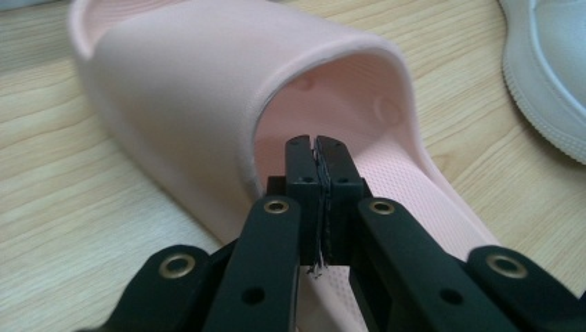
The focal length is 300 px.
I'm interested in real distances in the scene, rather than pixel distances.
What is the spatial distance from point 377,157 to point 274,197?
0.319 feet

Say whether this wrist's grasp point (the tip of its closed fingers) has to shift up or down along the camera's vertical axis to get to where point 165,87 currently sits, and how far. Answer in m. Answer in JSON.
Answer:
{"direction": "up", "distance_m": 0.021}

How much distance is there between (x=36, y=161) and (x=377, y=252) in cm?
15.3

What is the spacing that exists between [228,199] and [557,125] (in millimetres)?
212

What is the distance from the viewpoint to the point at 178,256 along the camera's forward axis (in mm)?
63

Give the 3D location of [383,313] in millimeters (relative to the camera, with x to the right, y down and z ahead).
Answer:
(20, 32, 66)

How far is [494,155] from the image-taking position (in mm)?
195

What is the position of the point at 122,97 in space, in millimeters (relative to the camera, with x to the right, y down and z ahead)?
(-64, -26, 112)

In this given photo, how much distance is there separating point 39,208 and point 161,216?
49 millimetres

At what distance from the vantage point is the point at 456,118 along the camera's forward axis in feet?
0.67

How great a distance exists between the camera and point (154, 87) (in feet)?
0.33

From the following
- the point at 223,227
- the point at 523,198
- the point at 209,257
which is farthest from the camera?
the point at 523,198

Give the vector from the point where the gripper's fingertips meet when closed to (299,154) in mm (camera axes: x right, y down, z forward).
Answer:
(-3, 1, -8)

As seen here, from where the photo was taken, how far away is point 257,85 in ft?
0.28

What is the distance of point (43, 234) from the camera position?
12.3cm

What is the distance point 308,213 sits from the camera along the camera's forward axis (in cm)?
8.4

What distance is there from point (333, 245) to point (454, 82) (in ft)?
0.62

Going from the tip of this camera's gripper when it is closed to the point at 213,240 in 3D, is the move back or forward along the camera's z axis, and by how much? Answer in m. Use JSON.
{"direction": "forward", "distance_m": 0.025}

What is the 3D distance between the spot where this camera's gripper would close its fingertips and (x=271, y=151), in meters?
0.05

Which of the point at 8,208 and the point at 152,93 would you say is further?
the point at 8,208

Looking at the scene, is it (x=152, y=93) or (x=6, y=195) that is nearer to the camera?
(x=152, y=93)

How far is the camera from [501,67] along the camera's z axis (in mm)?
239

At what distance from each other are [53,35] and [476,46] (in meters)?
0.29

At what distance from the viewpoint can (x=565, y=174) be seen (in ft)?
0.66

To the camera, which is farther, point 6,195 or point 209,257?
point 6,195

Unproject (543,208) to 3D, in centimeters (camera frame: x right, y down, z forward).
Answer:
(15.5, 2.6, 18.4)

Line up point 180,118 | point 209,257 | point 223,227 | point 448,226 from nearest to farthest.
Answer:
point 209,257 → point 180,118 → point 223,227 → point 448,226
